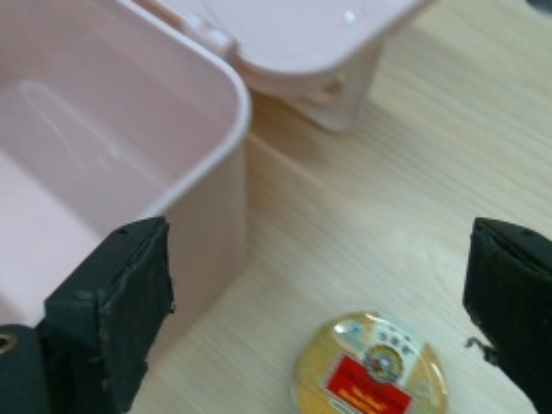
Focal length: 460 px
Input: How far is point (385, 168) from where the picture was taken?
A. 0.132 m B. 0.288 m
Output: B
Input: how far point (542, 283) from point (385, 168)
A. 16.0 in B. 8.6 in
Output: B
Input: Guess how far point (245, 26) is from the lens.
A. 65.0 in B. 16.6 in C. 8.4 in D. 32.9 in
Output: C
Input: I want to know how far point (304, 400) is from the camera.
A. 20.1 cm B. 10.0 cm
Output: A
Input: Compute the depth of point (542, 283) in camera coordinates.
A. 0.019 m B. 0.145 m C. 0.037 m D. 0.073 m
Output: D
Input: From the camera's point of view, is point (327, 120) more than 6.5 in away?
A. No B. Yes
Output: B
